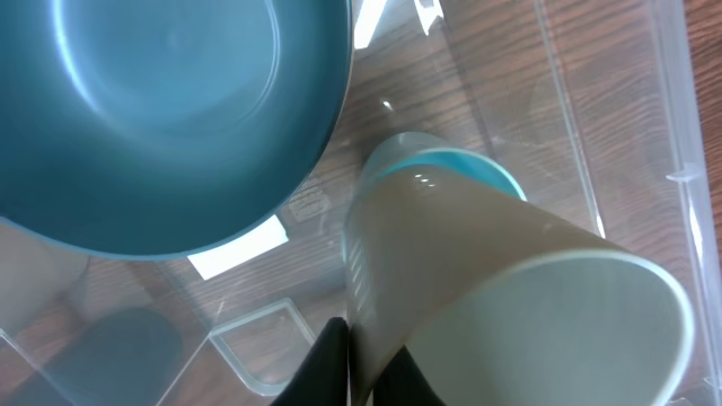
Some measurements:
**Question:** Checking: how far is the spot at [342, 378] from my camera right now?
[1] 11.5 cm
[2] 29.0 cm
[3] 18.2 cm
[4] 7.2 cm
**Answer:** 4

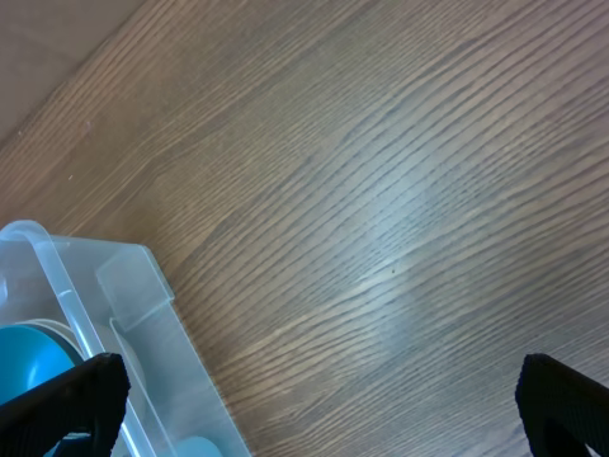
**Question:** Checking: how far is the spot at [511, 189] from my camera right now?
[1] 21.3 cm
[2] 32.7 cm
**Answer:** 2

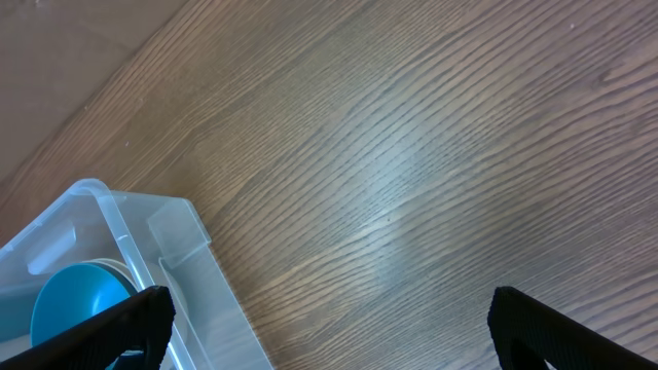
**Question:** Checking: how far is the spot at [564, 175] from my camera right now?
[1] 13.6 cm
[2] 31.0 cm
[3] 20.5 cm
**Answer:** 2

